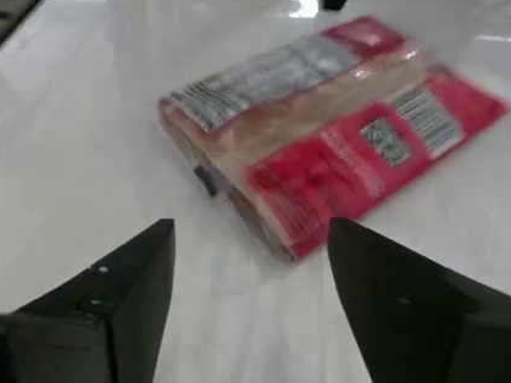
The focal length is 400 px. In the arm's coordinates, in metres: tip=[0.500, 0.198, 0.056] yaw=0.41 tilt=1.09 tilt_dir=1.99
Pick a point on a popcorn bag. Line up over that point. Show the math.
Popcorn bag: at (310, 128)
Going straight down, the gripper lands at: (244, 303)
Gap right in the image ≈ 0.032 m
Gap up in the image ≈ 0.072 m
Image right, in the arm's axes = (cos(yaw), sin(yaw)) = (cos(0.41), sin(0.41)) = (0.917, 0.399)
Image up, in the arm's axes = (-sin(yaw), cos(yaw)) = (-0.399, 0.917)
Move = gap right * image right + gap up * image up = 0.032 * (0.917, 0.399) + 0.072 * (-0.399, 0.917) = (0.001, 0.079) m
New position = tip + move = (0.500, 0.198) + (0.001, 0.079) = (0.501, 0.277) m
Length of the move = sqrt(0.001^2 + 0.079^2) = 0.079 m
Lined up to begin with (within 0.02 m)? 0.079 >= 0.02, so no
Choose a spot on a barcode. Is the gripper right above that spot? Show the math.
Barcode: at (418, 106)
Going straight down, the gripper lands at: (244, 303)
Gap right in the image ≈ 0.090 m
Gap up in the image ≈ 0.093 m
Image right, in the arm's axes = (cos(yaw), sin(yaw)) = (cos(0.41), sin(0.41)) = (0.917, 0.399)
Image up, in the arm's axes = (-sin(yaw), cos(yaw)) = (-0.399, 0.917)
Move = gap right * image right + gap up * image up = 0.090 * (0.917, 0.399) + 0.093 * (-0.399, 0.917) = (0.045, 0.121) m
New position = tip + move = (0.500, 0.198) + (0.045, 0.121) = (0.545, 0.319) m
Length of the move = sqrt(0.045^2 + 0.121^2) = 0.129 m
Lined up (within 0.02 m)? 0.129 >= 0.02, so no
